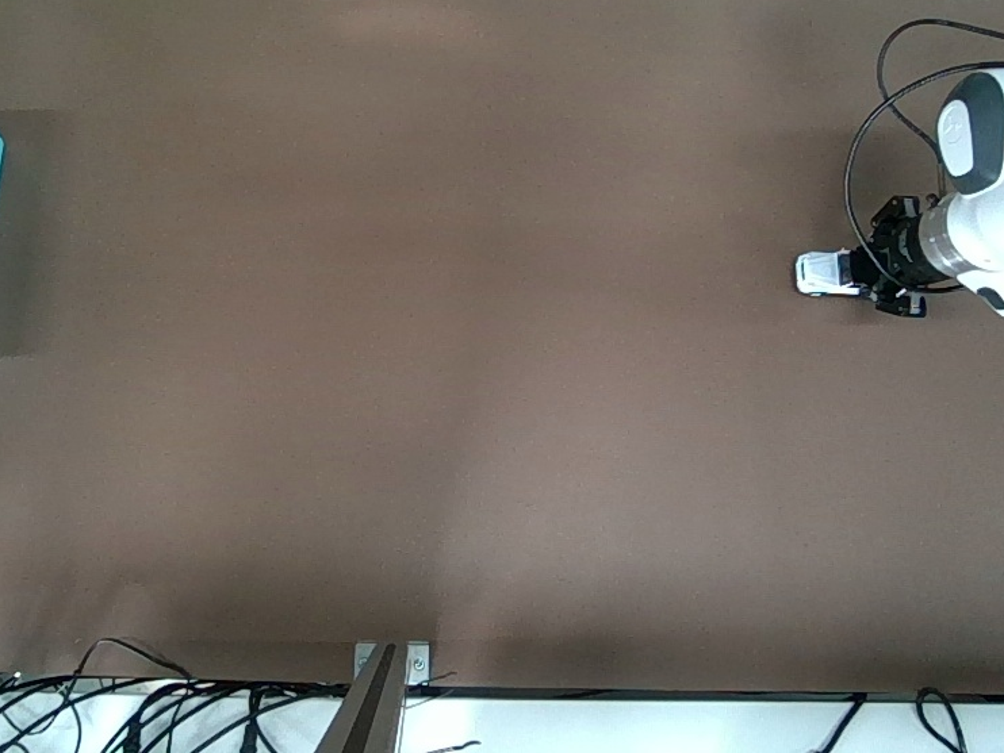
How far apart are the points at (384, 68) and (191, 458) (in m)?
0.564
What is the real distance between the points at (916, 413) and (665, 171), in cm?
41.4
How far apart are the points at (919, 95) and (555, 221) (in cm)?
52.9
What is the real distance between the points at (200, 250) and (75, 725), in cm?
54.6
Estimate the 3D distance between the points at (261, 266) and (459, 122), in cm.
32.1
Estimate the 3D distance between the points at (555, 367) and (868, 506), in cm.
38.6
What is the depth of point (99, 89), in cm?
118.3
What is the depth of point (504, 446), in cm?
103.2
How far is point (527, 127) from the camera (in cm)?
116.4
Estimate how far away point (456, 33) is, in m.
1.204
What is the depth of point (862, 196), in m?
1.135
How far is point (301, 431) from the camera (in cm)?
103.6
